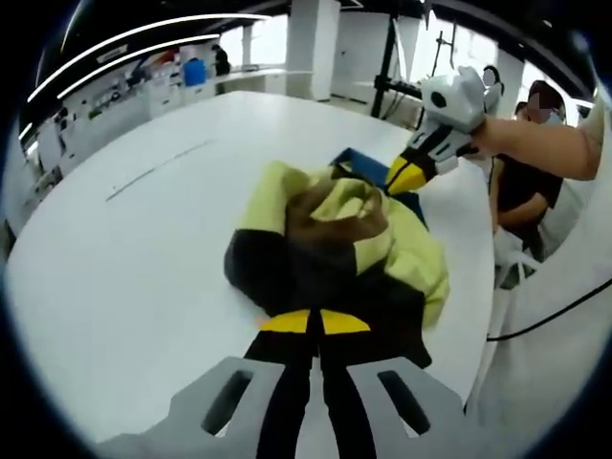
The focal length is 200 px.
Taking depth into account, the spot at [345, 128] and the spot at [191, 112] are 601 millimetres apart.
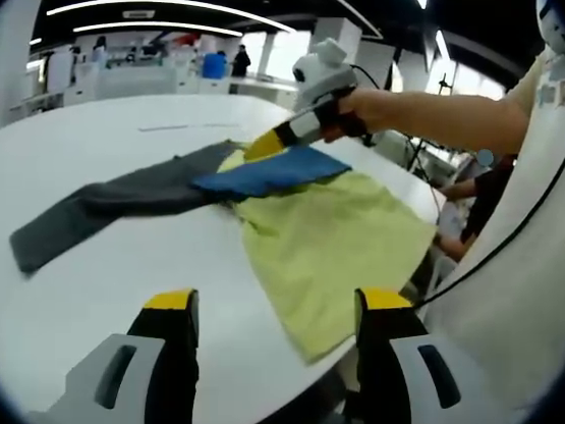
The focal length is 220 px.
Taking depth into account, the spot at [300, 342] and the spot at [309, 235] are 136 millimetres apart.
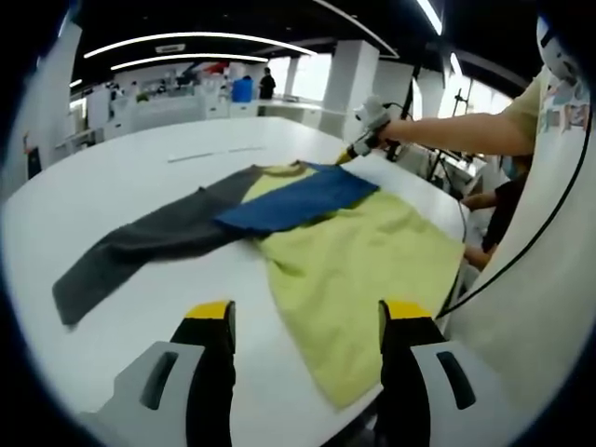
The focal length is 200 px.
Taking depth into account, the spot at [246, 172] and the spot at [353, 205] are 227 millimetres apart.
